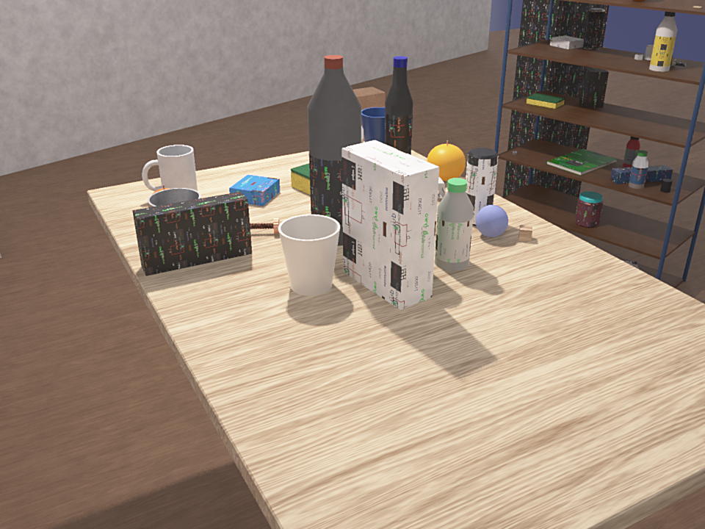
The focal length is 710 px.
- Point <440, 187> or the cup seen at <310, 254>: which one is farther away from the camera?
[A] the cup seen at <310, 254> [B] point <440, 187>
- B
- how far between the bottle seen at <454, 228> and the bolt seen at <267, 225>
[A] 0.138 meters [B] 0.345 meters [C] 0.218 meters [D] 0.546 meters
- B
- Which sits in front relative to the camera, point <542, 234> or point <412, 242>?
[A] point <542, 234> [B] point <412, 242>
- B
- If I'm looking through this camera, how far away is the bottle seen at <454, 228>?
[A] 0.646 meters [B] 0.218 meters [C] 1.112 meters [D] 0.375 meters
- C
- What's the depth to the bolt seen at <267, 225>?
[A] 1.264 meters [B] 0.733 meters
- A
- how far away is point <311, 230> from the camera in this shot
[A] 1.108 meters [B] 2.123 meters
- A
